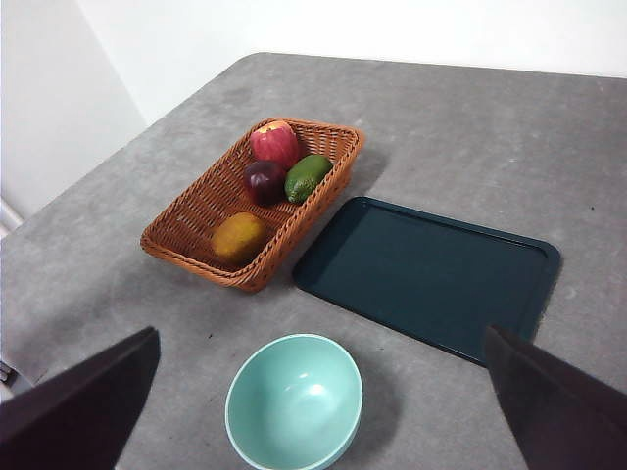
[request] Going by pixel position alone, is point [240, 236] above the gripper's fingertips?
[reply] Yes.
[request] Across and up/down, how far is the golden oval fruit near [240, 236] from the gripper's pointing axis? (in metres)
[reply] Left 0.099 m, down 0.127 m.
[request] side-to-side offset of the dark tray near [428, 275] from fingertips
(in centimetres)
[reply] Right 12.0 cm.
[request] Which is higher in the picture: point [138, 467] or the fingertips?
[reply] The fingertips.
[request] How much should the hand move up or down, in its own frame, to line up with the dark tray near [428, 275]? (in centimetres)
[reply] Down 15.0 cm.
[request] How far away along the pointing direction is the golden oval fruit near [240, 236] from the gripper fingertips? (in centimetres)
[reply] ~39.8 cm.
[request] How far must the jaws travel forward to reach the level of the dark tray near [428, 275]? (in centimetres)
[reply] ~33.8 cm.
